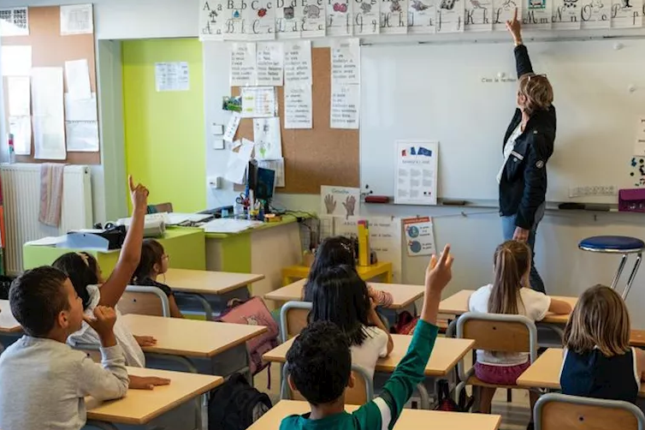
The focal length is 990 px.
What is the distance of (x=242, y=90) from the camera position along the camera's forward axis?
7659 millimetres

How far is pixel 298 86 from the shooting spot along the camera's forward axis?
746 centimetres

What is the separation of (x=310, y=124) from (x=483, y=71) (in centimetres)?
139

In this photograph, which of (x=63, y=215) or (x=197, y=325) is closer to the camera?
(x=197, y=325)

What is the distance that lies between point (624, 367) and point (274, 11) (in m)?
4.90

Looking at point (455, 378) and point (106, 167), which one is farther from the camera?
point (106, 167)

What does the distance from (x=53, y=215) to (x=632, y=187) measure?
15.9 ft

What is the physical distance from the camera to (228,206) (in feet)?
25.3

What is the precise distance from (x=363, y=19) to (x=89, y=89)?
2560 millimetres

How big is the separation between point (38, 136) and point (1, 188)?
22.2 inches

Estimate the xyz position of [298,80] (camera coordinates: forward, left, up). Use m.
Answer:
(7.46, 0.17, 0.99)

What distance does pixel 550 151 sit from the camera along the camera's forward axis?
6.35 m

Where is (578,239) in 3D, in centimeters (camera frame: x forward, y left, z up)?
(664, -172, -16)

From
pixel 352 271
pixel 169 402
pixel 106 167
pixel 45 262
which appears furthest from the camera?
pixel 106 167

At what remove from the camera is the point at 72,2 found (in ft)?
27.3

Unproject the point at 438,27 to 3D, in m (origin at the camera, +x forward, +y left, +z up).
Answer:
(6.91, -0.80, 1.29)

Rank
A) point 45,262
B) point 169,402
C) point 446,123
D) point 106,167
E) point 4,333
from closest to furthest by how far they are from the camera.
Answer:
point 169,402, point 4,333, point 45,262, point 446,123, point 106,167

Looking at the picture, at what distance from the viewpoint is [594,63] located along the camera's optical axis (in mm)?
6457

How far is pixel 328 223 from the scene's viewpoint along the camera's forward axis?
7.47 metres

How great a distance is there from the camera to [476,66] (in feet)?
22.4

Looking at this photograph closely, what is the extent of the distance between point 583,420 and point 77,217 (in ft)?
20.6

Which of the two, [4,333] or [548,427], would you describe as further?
[4,333]

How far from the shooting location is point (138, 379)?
324 cm
